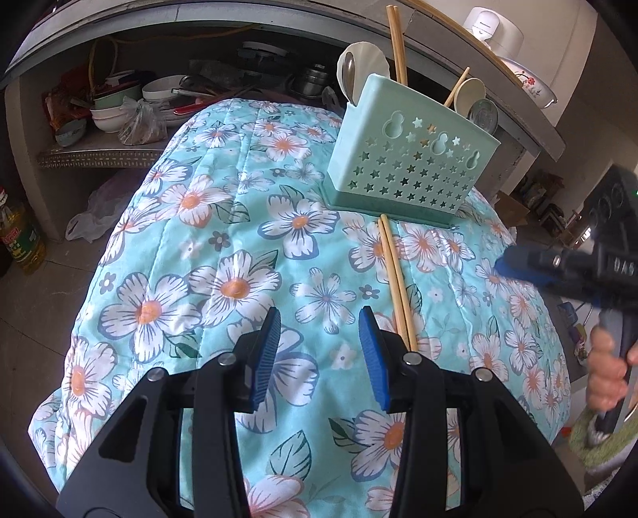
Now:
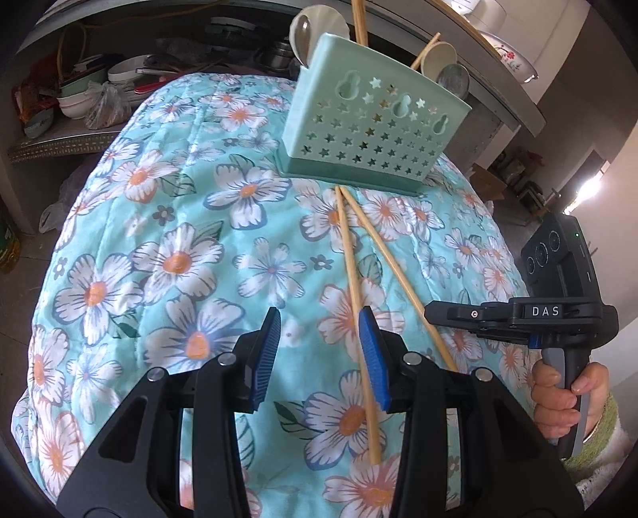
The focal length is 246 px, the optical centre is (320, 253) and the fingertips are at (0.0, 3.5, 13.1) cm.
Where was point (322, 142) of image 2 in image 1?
[368, 178]
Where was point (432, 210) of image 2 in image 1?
[464, 241]
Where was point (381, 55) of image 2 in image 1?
[422, 96]
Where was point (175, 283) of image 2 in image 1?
[235, 308]
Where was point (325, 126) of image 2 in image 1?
[371, 163]
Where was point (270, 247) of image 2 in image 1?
[324, 277]
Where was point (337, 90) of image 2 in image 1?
[384, 129]
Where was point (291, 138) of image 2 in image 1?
[338, 172]
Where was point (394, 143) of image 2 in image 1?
[432, 179]
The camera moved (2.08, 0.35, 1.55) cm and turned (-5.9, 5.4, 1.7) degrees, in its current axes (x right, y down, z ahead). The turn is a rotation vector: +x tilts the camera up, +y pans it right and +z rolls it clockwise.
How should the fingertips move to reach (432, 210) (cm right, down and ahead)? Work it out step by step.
In image 1: (464, 241)
Lens distortion: too large to triangulate
Depth ≈ 27.6 cm
Right of the camera ≈ 13.7 cm
Down from the camera ≈ -5.3 cm
From the fingertips = (right, down, depth) − fingertips = (13.7, -5.3, 27.6) − (0.0, 3.5, 13.1) = (13.7, -8.8, 14.5) cm
Is that point where the fingertips would close? no
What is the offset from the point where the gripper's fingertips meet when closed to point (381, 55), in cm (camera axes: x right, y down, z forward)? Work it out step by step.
In image 1: (422, 96)
Lens distortion: too large to triangulate
Depth ≈ 14.6 cm
Right of the camera ≈ 4.9 cm
Down from the camera ≈ -16.0 cm
From the fingertips = (right, down, depth) − fingertips = (4.9, -16.0, 14.6) − (0.0, 3.5, 13.1) = (4.9, -19.5, 1.5) cm
Is that point where the fingertips would close? no
